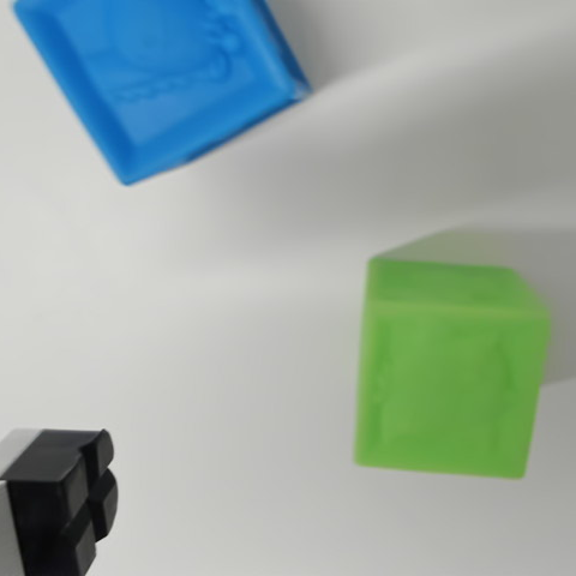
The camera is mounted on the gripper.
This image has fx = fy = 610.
Query: Which word wrongly describes where the blue plastic cube at (165,78) is relative to the bright green translucent plastic cube at (456,336), right or left?
Result: right
Query: If the bright green translucent plastic cube at (456,336)'s image x-coordinate (increasing rightward) were mistakenly reported using the blue plastic cube at (165,78)'s, would the value be too small or too large?
Result: too small
Query: Reading the picture downward from its upper edge, which comes last, the bright green translucent plastic cube at (456,336) or the blue plastic cube at (165,78)?
Result: the bright green translucent plastic cube
